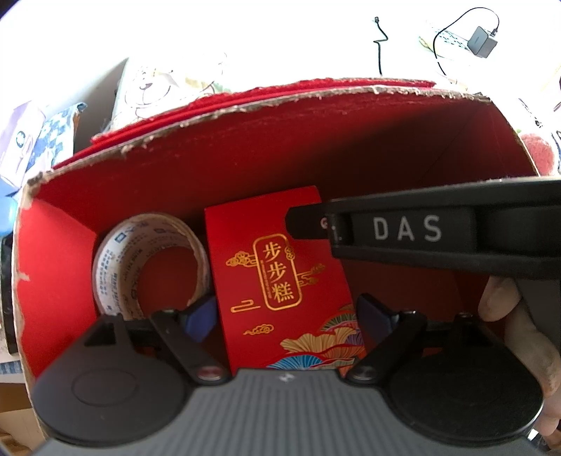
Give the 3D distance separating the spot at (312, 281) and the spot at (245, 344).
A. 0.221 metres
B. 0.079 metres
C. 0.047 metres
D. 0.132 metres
C. 0.047 metres
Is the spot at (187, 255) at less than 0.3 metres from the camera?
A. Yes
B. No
A. Yes
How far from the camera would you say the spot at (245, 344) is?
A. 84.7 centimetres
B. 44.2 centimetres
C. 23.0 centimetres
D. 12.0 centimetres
D. 12.0 centimetres
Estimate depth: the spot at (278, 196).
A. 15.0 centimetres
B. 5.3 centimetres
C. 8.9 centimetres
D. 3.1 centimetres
A. 15.0 centimetres
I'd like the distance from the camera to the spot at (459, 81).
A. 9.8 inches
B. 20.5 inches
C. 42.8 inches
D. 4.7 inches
A. 9.8 inches
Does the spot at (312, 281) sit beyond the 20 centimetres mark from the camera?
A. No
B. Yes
A. No
